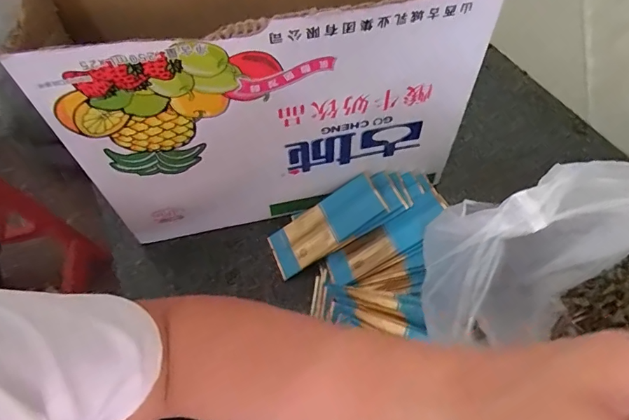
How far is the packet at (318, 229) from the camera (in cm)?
45.3
